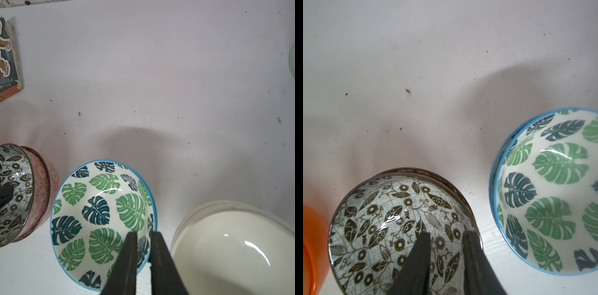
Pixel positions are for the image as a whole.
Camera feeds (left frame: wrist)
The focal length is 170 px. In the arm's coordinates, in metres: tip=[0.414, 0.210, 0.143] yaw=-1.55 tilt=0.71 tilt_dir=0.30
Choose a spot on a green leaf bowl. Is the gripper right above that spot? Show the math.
Green leaf bowl: pixel (102, 209)
Going straight down, the gripper lands at: (158, 217)
Offset right in the image ≈ -0.081 m
Offset up in the image ≈ -0.001 m
Image right, in the arm's axes = (cos(yaw), sin(yaw)) = (cos(-1.55), sin(-1.55)) = (0.021, -1.000)
Image up, in the arm's axes = (-sin(yaw), cos(yaw)) = (1.000, 0.021)
Move = offset right × image right + offset up × image up = -0.081 × (0.021, -1.000) + (-0.001) × (1.000, 0.021) = (-0.003, 0.081) m
Target = tip + move = (0.414, 0.210) + (-0.003, 0.081) = (0.411, 0.291) m
Distance to move = √((-0.003)² + 0.081²) = 0.081 m
Lined up (within 0.02 m)? 0.081 ≥ 0.02, so no
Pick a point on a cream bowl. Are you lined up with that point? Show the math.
Cream bowl: pixel (248, 255)
Going straight down, the gripper lands at: (158, 217)
Offset right in the image ≈ 0.085 m
Offset up in the image ≈ -0.034 m
Image right, in the arm's axes = (cos(yaw), sin(yaw)) = (cos(-1.55), sin(-1.55)) = (0.021, -1.000)
Image up, in the arm's axes = (-sin(yaw), cos(yaw)) = (1.000, 0.021)
Move = offset right × image right + offset up × image up = 0.085 × (0.021, -1.000) + (-0.034) × (1.000, 0.021) = (-0.032, -0.086) m
Target = tip + move = (0.414, 0.210) + (-0.032, -0.086) = (0.382, 0.124) m
Distance to move = √((-0.032)² + (-0.086)²) = 0.092 m
Lined up (within 0.02 m)? 0.092 ≥ 0.02, so no
